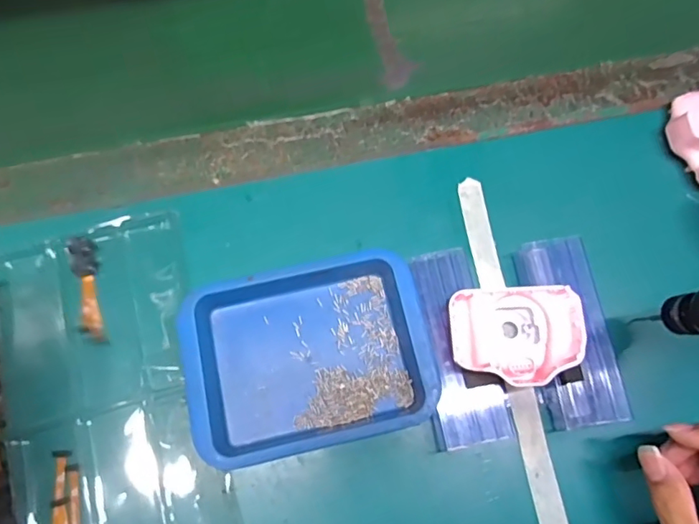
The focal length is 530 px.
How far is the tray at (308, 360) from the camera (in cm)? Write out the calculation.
Edge pixels: (186, 387), (426, 328)
Real size ≈ 16.8 cm
Apparent size = √((426 − 186)² + (387 − 328)²) = 247 px
Distance = focal length × real size / apparent size = 530 × 16.8 / 247 = 36.0 cm
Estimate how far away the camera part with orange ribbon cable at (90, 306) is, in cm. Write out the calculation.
Edge pixels: (79, 236), (98, 341)
Real size ≈ 7.7 cm
Apparent size = √((98 − 79)² + (341 − 236)²) = 107 px
Distance = focal length × real size / apparent size = 530 × 7.7 / 107 = 38.1 cm
